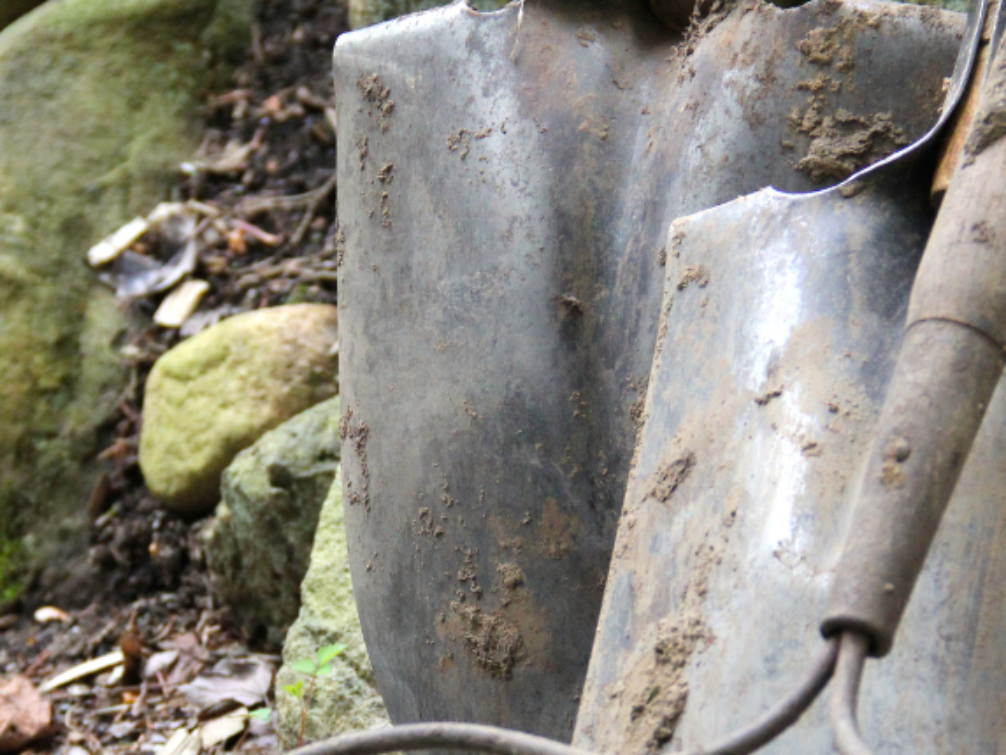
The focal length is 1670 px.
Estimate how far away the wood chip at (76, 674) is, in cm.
331.4
